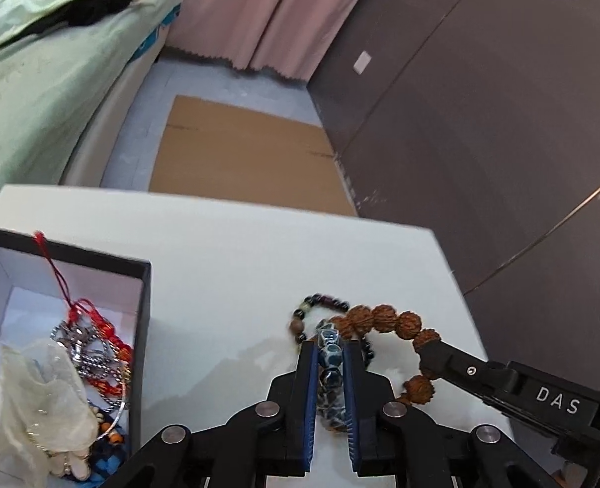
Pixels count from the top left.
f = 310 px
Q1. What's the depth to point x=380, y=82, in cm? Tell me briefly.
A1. The distance between the lens and point x=380, y=82 is 100.1 centimeters.

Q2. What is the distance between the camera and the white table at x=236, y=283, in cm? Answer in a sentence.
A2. From the viewpoint of this photo, the white table at x=236, y=283 is 20.2 centimeters away.

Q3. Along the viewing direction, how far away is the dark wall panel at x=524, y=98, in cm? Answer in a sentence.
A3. The camera sees the dark wall panel at x=524, y=98 at a depth of 50.8 centimeters.

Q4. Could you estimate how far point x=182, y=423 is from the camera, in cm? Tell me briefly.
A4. Point x=182, y=423 sits 13.5 centimeters from the camera.

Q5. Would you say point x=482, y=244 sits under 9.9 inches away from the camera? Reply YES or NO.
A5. NO

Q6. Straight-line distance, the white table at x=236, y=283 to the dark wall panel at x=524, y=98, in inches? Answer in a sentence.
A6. The dark wall panel at x=524, y=98 lies at a distance from the white table at x=236, y=283 of about 28.9 inches.

